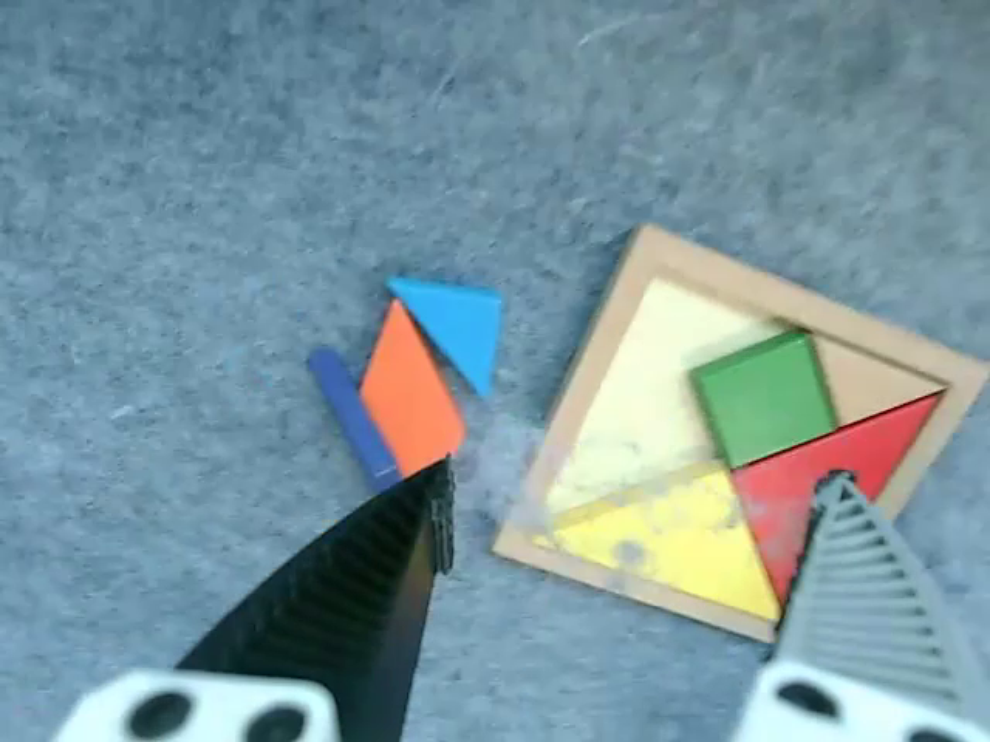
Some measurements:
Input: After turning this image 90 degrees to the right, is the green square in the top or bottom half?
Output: bottom
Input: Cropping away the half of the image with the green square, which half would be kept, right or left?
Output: left
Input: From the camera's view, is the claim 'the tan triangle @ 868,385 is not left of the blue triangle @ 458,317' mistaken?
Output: no
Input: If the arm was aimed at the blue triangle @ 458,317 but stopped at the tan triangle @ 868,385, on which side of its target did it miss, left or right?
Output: right
